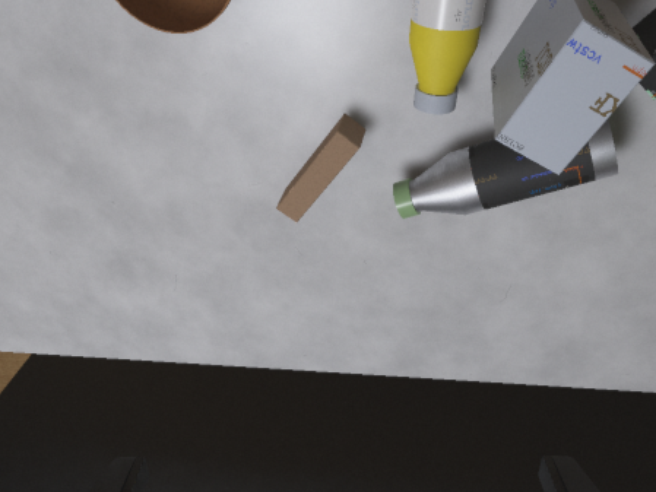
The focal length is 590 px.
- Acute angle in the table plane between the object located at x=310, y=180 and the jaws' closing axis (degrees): 54
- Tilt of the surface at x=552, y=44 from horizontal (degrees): 90
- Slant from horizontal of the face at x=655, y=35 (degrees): 90
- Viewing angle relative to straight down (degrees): 37
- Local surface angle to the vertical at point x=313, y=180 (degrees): 89
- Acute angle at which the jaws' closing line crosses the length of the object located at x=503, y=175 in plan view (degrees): 24
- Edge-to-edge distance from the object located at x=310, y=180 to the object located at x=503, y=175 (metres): 0.041
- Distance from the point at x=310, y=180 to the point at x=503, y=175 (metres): 0.148
